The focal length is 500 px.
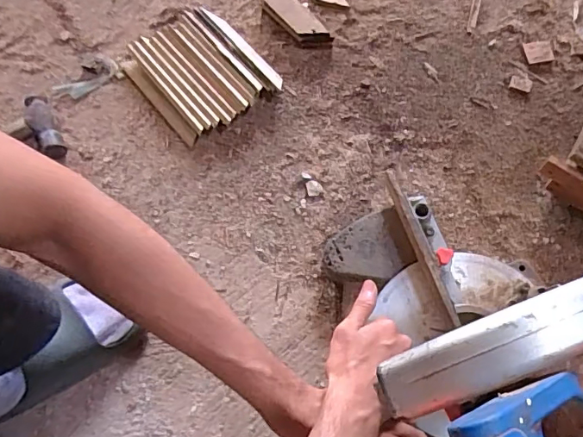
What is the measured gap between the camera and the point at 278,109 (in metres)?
0.709

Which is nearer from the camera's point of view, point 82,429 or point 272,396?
point 272,396

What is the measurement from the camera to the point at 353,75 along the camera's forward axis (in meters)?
0.713

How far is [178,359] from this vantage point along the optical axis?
615 millimetres

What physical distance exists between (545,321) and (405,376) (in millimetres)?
88

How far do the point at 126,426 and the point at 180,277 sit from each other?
285 millimetres

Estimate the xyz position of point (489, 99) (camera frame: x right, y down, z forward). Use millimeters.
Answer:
(275, -164, 665)

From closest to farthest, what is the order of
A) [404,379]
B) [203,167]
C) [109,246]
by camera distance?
1. [404,379]
2. [109,246]
3. [203,167]

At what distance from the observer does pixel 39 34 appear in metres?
0.812

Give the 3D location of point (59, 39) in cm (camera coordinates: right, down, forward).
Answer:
(-33.1, -26.2, 80.8)

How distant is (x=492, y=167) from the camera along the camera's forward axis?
63.5 cm

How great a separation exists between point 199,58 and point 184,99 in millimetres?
60

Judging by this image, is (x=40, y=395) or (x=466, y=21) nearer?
(x=40, y=395)

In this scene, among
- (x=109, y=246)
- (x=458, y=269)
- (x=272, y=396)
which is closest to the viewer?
(x=109, y=246)

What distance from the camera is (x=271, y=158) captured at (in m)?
0.686

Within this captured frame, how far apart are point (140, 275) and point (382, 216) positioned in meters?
0.305

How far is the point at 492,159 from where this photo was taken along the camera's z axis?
0.639 meters

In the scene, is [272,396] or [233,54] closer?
[272,396]

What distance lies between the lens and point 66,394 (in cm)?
61.5

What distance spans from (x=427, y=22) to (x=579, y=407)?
1.969 feet

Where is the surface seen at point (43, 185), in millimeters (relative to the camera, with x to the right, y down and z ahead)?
(-154, -20, 350)

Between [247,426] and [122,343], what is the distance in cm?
17.4

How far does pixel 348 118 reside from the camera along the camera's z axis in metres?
0.689
